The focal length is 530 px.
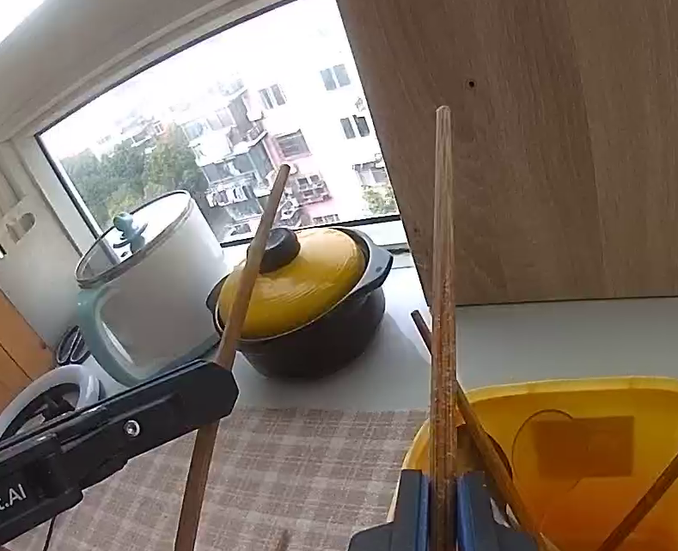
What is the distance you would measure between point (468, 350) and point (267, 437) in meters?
0.196

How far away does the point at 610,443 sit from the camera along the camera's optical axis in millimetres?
218

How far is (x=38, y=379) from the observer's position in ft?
2.244

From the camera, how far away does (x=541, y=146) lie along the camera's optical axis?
0.385 meters

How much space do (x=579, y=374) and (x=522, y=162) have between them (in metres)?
0.177

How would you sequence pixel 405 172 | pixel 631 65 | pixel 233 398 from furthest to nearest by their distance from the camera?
pixel 405 172 → pixel 631 65 → pixel 233 398

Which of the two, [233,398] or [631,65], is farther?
[631,65]

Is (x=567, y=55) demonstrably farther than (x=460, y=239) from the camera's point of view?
No

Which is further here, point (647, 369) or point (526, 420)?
point (647, 369)

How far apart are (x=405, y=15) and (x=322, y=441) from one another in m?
0.350

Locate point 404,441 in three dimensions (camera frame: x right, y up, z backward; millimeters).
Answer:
(49, -129, -394)

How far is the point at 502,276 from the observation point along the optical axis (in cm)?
46.3

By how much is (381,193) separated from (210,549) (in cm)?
43.2

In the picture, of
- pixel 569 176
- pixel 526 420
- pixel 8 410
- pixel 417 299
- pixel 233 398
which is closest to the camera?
pixel 233 398

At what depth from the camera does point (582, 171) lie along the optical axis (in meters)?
0.381

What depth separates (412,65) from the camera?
1.291 ft

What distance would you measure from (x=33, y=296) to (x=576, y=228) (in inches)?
30.67

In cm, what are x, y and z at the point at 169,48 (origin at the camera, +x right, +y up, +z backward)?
(-20.3, 26.4, -55.2)

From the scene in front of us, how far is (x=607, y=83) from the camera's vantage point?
0.337 m

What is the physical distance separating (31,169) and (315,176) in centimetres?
48.9

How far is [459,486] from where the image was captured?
0.356 ft

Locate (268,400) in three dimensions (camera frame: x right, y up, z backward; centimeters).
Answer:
(-7.0, -11.8, -49.8)

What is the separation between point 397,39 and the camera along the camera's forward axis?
0.387 metres
